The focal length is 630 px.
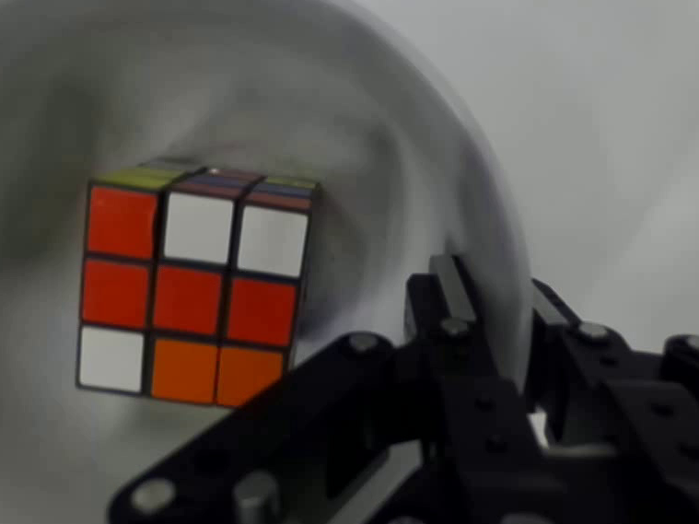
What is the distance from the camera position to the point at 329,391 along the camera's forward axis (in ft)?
0.361

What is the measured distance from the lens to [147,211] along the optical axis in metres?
0.163

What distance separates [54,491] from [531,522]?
151mm

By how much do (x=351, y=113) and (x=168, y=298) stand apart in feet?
0.259

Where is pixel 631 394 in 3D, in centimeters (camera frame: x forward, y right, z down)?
(10.1, 4.4, 2.1)

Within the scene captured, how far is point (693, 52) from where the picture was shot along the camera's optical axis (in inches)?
8.01

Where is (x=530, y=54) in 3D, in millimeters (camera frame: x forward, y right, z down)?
(205, 59, -68)

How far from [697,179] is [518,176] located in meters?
0.058

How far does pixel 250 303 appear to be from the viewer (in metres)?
0.171

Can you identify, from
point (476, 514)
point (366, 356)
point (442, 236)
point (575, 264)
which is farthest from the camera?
point (575, 264)

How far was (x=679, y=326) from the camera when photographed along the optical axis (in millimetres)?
223

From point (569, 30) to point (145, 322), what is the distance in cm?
16.0

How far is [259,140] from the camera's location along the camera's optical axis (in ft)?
0.662

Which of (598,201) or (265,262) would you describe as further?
(598,201)

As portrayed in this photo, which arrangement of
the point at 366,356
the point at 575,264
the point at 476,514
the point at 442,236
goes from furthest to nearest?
the point at 575,264 > the point at 442,236 > the point at 366,356 > the point at 476,514

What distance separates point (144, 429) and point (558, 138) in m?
0.167

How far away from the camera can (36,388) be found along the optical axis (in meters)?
0.193

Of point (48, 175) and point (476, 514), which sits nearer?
point (476, 514)

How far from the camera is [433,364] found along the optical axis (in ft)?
0.388

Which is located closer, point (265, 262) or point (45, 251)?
point (265, 262)

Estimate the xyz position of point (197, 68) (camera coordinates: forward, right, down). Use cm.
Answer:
(18.5, -4.5, -5.8)

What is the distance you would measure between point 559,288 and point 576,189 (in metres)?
0.035

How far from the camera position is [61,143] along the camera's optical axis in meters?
0.187
